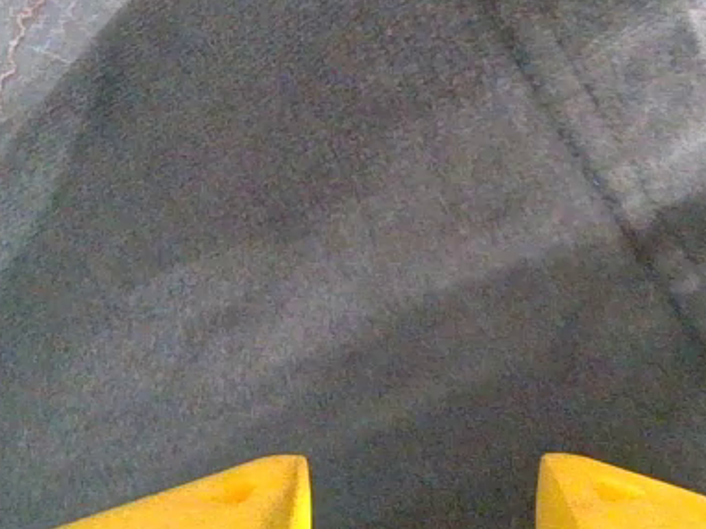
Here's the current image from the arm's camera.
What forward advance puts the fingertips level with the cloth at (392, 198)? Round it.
about 0.04 meters
